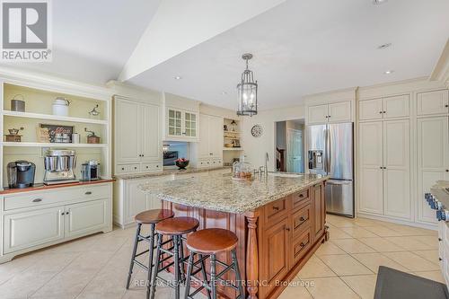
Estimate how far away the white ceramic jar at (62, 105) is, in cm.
299.4
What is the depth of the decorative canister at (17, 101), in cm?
263.7
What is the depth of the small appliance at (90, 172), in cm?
322.7
